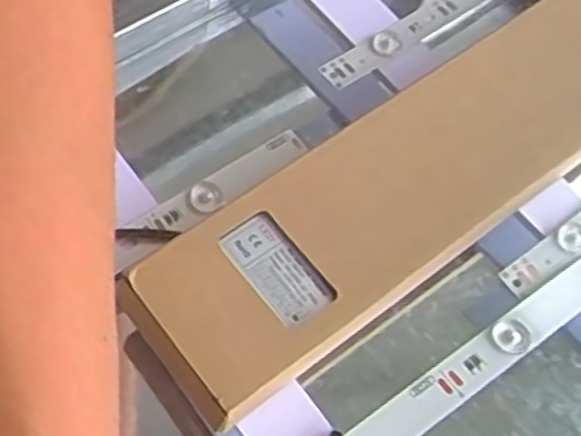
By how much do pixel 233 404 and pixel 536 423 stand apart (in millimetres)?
124

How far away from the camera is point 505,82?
32.9cm

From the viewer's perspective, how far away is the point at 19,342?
0.163m

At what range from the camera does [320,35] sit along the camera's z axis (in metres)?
0.363

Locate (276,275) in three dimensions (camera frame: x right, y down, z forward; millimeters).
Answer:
(-5, 19, 272)

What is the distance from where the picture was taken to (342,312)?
267 mm

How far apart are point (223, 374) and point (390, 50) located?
0.542 ft

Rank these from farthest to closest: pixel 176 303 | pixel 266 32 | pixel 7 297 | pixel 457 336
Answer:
1. pixel 266 32
2. pixel 457 336
3. pixel 176 303
4. pixel 7 297

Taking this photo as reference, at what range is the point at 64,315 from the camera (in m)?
0.168

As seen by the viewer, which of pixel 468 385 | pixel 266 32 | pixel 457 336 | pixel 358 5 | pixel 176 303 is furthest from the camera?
pixel 266 32

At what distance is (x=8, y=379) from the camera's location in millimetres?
163

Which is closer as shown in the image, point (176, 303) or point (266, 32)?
point (176, 303)

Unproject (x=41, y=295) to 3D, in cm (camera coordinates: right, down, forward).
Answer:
(-5.3, 1.7, 16.4)

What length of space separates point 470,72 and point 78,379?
8.82 inches

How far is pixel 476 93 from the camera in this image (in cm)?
32.8

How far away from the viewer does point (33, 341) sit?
0.164 meters

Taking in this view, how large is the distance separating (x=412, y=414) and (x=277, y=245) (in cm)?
7.1

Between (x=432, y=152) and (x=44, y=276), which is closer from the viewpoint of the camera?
(x=44, y=276)

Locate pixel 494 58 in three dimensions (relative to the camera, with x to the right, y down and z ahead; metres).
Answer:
(0.081, -0.065, 0.337)

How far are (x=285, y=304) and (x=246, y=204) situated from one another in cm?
3.9

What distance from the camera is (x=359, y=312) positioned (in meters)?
0.265

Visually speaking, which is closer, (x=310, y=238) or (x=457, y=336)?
(x=310, y=238)

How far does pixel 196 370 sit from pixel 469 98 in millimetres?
157
